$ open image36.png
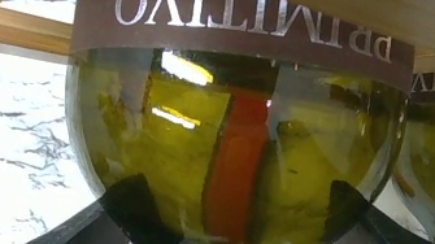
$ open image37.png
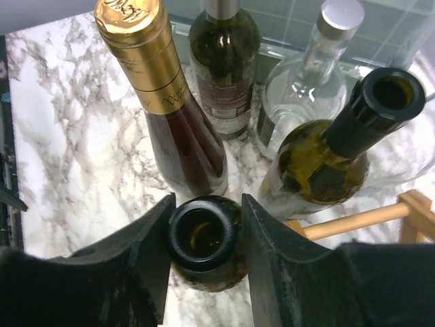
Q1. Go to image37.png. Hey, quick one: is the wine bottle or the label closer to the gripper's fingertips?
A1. wine bottle

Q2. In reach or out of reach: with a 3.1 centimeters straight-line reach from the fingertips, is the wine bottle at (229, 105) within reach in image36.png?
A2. nope

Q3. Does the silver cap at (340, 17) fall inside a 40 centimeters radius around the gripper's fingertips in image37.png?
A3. yep

